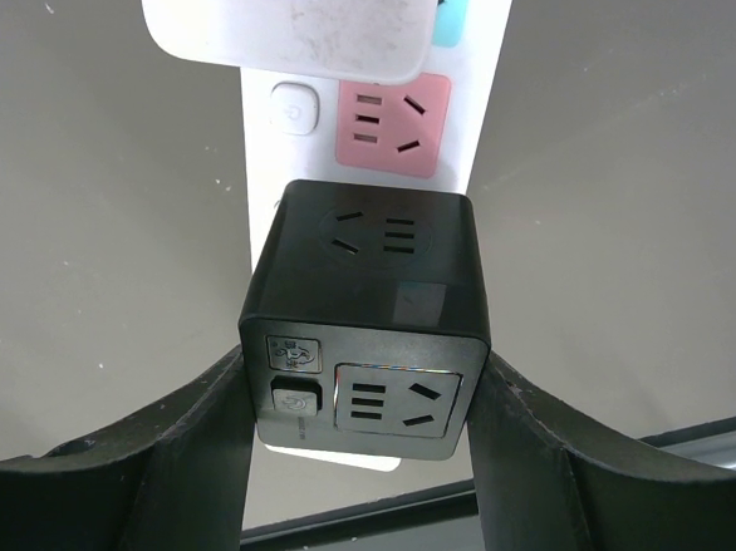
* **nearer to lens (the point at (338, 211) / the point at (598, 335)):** The point at (338, 211).
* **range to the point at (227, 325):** 269 mm.
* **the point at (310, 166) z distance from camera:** 170 mm.
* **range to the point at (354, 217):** 139 mm.
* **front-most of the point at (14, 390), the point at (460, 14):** The point at (460, 14).
